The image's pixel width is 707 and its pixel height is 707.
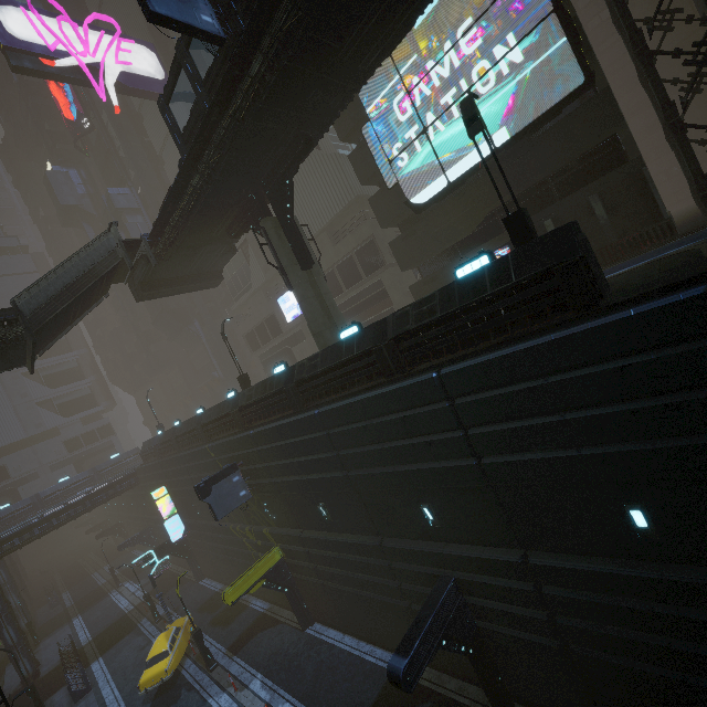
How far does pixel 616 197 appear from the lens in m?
14.6

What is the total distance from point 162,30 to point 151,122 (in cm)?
963

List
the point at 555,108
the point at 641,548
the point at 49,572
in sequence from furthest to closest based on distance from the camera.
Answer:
the point at 49,572
the point at 555,108
the point at 641,548

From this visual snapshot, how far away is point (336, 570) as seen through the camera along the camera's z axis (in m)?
17.5

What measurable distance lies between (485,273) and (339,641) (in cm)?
1997

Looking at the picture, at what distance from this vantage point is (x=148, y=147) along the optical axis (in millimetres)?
50906

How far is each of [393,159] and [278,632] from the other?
94.0 feet

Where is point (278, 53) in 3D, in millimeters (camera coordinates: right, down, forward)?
(-2436, -9797, 11547)

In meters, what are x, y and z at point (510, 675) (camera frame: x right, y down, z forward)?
(5.48, 11.21, 12.30)

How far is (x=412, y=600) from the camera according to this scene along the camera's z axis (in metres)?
14.2

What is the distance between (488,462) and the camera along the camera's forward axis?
10000mm

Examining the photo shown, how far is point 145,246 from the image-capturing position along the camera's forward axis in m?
19.9

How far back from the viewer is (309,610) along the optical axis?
69.6 feet

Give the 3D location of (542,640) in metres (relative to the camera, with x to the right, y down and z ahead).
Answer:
(5.77, 8.74, 10.77)

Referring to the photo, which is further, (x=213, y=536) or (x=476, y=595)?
(x=213, y=536)

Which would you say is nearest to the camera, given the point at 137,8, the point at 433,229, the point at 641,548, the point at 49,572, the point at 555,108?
the point at 641,548

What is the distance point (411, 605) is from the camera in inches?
568

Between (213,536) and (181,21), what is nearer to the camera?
(181,21)

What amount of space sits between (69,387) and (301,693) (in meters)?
74.5

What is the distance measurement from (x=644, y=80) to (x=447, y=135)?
904 centimetres

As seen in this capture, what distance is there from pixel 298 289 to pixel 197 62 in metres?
34.2

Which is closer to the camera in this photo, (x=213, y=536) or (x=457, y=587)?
(x=457, y=587)

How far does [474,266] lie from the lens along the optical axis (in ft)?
35.1
